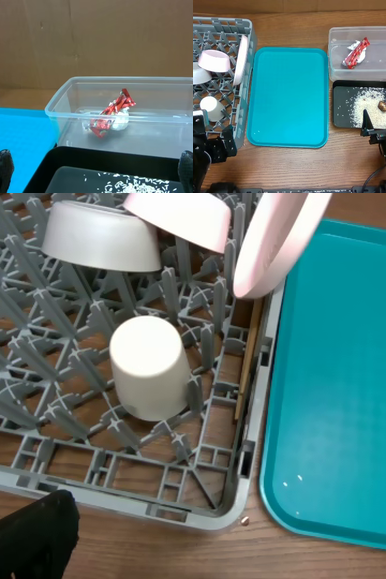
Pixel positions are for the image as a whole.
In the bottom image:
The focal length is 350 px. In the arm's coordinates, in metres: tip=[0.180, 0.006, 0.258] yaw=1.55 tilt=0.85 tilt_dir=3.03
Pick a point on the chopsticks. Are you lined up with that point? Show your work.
Chopsticks: at (247, 364)
Spot straight below the gripper: (218, 521)
Offset right in the picture ~ 0.026 m
Offset up in the picture ~ 0.160 m
Picture right, in the arm's axes = (cos(yaw), sin(yaw)) = (cos(1.55), sin(1.55)) = (0.021, 1.000)
Picture up, in the arm's axes = (-sin(yaw), cos(yaw)) = (-1.000, 0.021)
Move = offset right * picture right + offset up * picture up = 0.026 * (0.021, 1.000) + 0.160 * (-1.000, 0.021) = (-0.159, 0.029) m
New position = tip + move = (0.180, 0.006) + (-0.159, 0.029) = (0.021, 0.035) m
Length of the move = sqrt((-0.159)**2 + 0.029**2) = 0.162 m
Lined up (within 0.02 m)? 0.162 >= 0.02, so no
